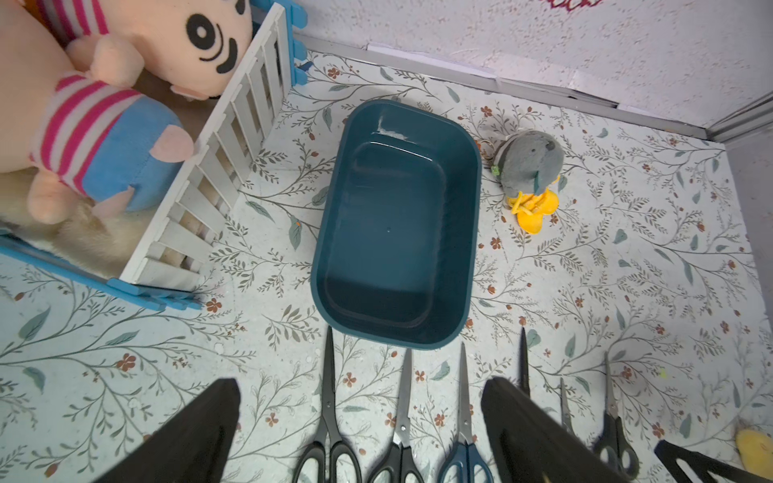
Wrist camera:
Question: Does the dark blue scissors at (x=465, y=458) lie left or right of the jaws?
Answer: Right, that's it.

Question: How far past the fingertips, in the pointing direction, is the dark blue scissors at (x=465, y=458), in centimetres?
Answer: 10.1 cm ahead.

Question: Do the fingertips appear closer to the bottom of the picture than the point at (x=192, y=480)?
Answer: No.

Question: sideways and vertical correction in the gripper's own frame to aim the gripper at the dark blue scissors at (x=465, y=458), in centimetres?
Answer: It's 10.4 cm right and 25.0 cm down.

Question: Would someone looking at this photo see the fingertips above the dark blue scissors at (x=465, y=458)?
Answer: Yes.

